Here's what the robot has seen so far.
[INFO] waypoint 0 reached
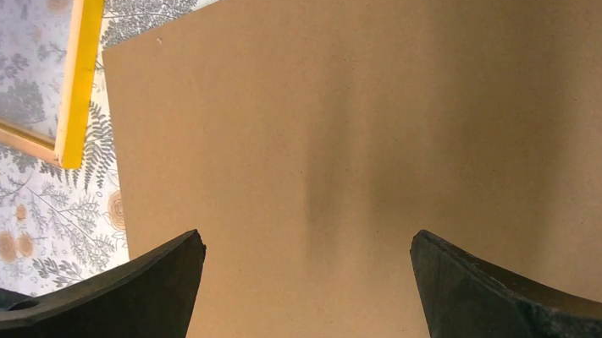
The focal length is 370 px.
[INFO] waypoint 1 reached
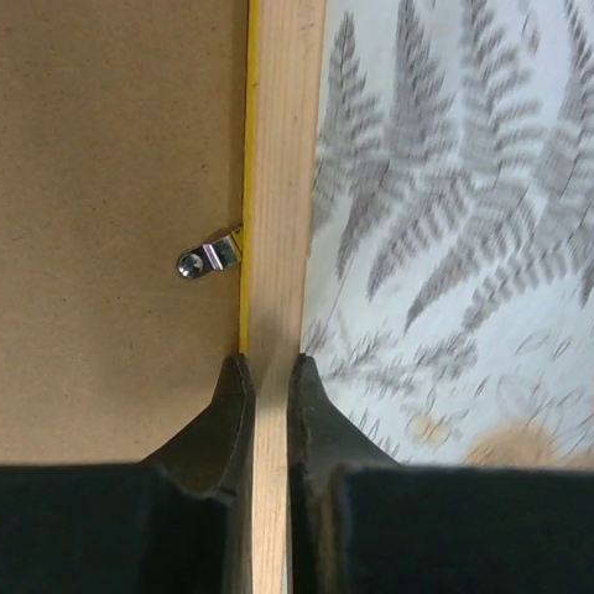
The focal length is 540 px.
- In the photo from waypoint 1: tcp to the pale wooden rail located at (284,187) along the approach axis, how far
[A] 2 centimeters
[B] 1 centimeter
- A
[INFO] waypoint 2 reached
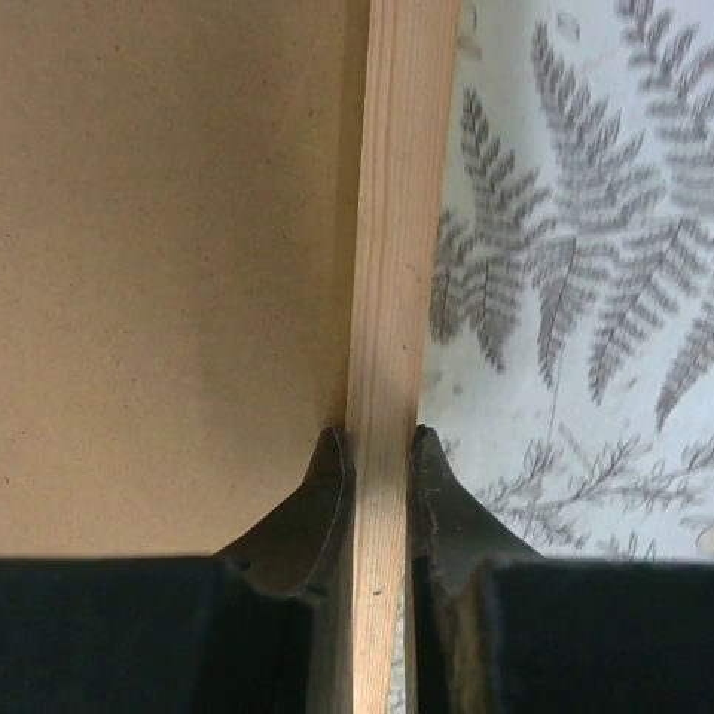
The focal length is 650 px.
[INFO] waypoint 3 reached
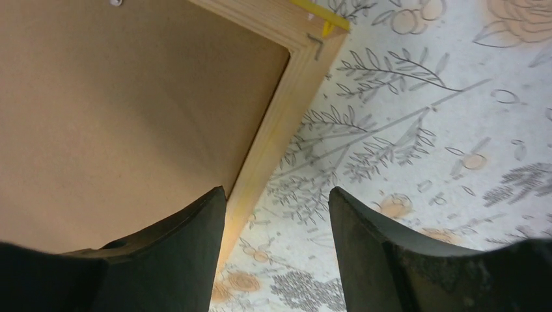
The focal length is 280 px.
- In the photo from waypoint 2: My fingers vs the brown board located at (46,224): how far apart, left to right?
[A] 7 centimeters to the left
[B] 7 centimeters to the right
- A
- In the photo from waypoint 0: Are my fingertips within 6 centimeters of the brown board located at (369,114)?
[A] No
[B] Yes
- A
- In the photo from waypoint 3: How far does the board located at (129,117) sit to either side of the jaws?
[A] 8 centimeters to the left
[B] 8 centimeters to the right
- A
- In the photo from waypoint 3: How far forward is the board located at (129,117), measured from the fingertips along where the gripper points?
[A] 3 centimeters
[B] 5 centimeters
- A
